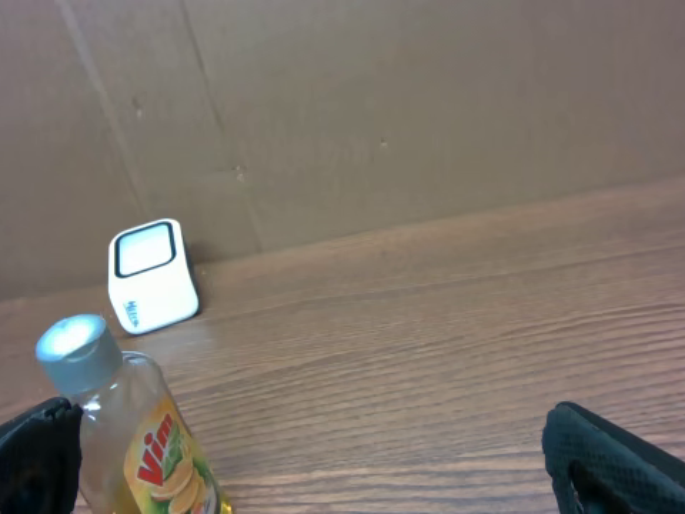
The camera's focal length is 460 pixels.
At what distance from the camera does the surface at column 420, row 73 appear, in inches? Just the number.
21.4

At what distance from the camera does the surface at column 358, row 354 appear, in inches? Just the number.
16.0

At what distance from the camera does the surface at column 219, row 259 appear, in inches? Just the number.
26.2

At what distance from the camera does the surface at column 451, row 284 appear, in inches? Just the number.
18.6

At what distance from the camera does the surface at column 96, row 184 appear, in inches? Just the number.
24.5

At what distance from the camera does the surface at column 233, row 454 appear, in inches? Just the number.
13.1

